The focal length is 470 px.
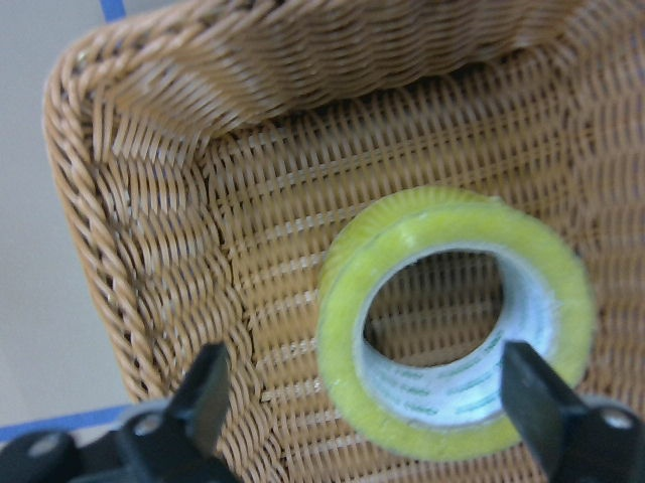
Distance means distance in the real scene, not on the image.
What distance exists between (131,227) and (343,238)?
0.287ft

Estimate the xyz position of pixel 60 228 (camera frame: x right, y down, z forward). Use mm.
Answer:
(-134, -5, 235)

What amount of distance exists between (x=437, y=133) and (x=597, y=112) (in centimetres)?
6.6

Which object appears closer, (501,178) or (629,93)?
(629,93)

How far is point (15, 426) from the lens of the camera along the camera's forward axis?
10.16 inches

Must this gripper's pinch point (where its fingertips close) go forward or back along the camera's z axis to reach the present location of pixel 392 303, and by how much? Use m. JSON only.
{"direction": "forward", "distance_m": 0.077}

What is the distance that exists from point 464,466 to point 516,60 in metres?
0.208

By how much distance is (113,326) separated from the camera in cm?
18.0

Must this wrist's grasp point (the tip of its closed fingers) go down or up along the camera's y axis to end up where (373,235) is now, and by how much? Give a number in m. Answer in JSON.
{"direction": "up", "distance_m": 0.040}

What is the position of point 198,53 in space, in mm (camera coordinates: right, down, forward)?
(-46, -64, 162)

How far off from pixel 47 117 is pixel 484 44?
17.2 cm

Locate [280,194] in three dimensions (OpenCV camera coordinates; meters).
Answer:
(-0.024, -0.021, 0.224)

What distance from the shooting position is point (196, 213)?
218 mm

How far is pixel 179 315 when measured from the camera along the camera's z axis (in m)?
0.204

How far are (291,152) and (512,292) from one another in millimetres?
120

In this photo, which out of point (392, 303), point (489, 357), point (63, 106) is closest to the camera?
point (63, 106)

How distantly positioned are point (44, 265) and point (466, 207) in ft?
0.684

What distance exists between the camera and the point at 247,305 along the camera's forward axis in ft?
0.778

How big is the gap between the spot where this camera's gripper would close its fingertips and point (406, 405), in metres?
0.039

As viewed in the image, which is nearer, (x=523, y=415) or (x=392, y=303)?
(x=523, y=415)

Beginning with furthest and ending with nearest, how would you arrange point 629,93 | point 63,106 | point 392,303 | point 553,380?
point 392,303 > point 629,93 > point 63,106 > point 553,380

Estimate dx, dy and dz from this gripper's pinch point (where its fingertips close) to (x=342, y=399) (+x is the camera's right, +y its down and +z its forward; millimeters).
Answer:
(-7, 17, 5)

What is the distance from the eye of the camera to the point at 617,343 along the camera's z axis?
22.3 cm

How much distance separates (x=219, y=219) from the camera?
0.227m

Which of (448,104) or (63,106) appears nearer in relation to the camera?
(63,106)

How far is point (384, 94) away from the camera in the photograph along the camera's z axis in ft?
0.710

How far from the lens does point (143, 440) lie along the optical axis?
0.094m
